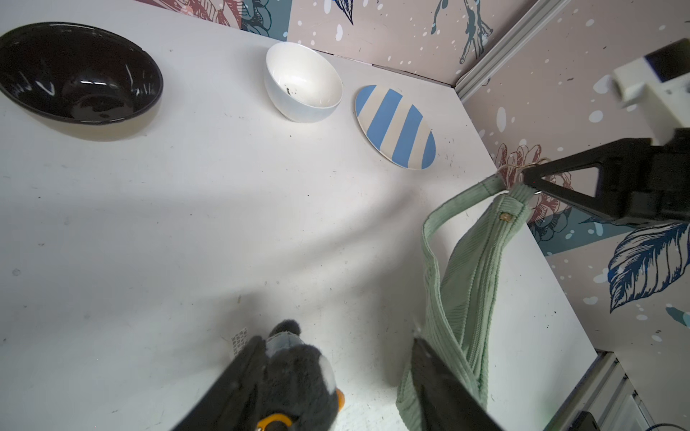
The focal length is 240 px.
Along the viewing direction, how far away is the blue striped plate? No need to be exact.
503 mm
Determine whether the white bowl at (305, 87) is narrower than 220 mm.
Yes
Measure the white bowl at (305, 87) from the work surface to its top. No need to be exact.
64 mm
